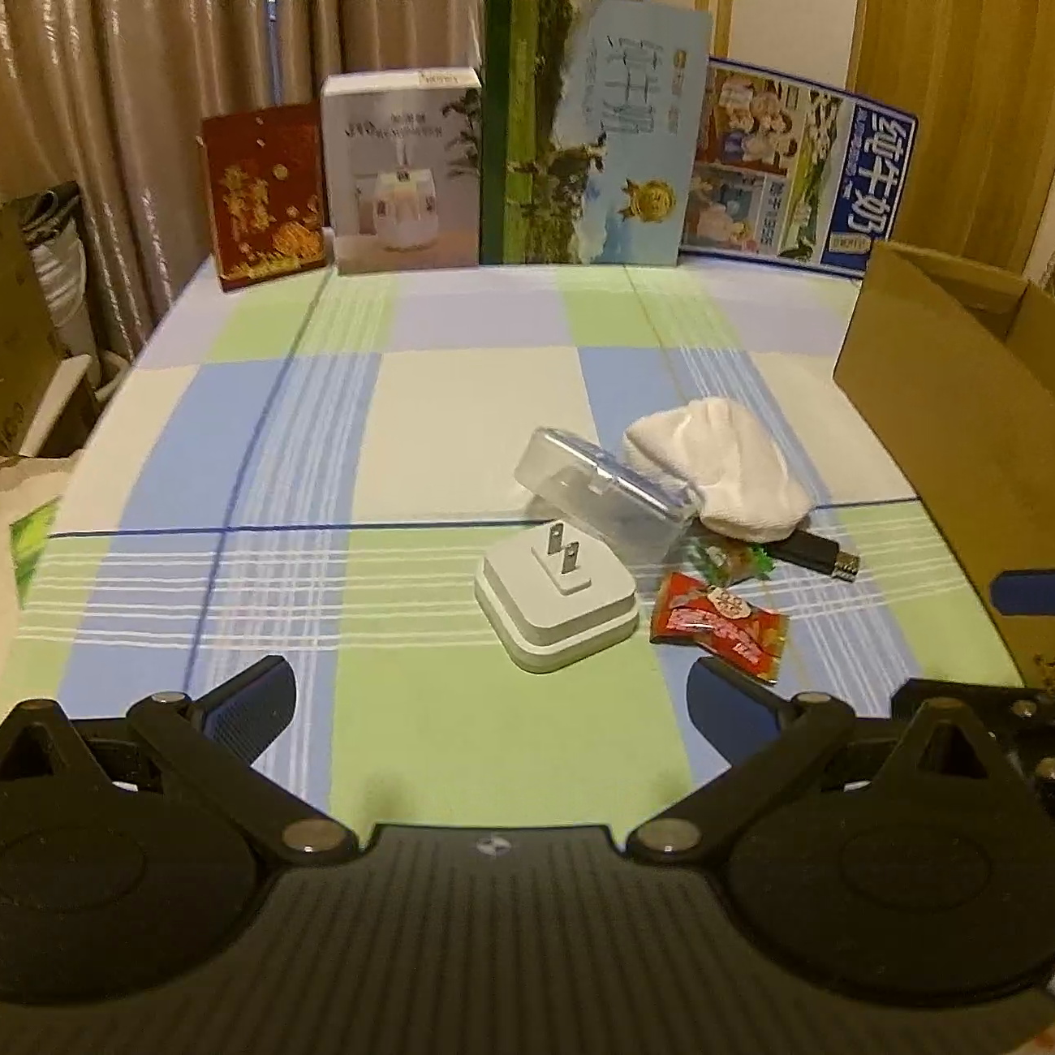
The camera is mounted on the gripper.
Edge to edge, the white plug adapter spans 7 cm.
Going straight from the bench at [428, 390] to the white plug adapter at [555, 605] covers 21 cm.
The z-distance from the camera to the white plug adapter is 26 cm.
